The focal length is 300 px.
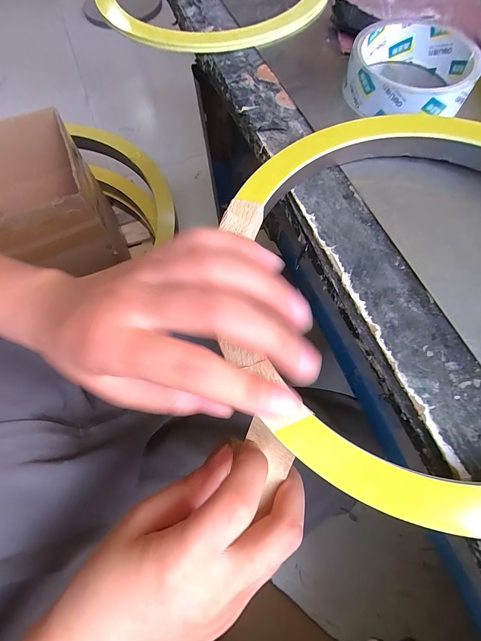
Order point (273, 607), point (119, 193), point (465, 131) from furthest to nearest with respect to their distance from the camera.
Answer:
point (119, 193)
point (273, 607)
point (465, 131)

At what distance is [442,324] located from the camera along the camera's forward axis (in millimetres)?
161

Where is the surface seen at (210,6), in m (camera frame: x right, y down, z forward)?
(-0.028, -0.299, 0.295)

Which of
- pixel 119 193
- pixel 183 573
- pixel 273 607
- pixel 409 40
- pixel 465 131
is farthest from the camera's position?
pixel 119 193

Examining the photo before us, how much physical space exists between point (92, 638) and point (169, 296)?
158 millimetres

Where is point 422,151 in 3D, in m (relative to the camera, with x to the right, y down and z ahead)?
(0.122, -0.112, 0.203)

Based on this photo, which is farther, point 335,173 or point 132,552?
point 335,173

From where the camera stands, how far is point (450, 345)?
156 mm

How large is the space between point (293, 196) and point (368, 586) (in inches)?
36.80

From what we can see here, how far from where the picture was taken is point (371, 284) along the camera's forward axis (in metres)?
0.171

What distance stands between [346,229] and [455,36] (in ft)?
0.592

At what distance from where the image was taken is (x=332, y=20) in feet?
0.865

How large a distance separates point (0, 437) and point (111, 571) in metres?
0.162

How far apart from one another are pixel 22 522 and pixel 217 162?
0.496 metres

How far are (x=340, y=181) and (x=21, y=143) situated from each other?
877 millimetres

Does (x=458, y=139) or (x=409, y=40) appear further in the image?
(x=409, y=40)

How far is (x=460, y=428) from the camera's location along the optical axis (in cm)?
13.9

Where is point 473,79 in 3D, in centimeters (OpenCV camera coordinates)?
(15.6, -16.1, 20.4)

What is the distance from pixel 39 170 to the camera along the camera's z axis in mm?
786

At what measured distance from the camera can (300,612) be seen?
2.255 feet

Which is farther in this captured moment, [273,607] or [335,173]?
[273,607]

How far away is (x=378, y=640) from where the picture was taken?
66.8cm

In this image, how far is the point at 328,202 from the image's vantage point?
0.195m
